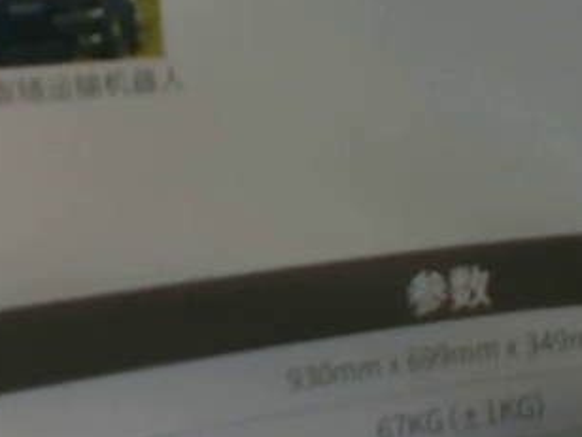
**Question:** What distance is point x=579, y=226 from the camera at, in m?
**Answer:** 0.138 meters

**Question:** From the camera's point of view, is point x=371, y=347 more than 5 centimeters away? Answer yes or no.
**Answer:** yes

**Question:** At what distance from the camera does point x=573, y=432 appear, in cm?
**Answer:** 13.7 centimeters

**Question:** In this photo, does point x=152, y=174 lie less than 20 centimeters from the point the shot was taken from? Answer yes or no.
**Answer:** yes

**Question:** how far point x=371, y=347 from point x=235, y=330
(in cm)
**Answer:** 1.6 centimeters

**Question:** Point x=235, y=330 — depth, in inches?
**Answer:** 4.6 inches

